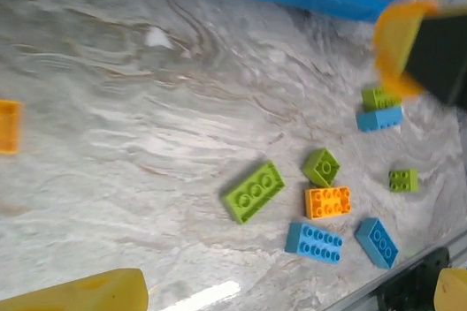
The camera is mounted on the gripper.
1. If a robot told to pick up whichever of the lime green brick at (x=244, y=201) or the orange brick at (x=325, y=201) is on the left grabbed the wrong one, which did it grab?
the orange brick
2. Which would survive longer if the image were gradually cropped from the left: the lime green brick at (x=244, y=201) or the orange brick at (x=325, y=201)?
the orange brick
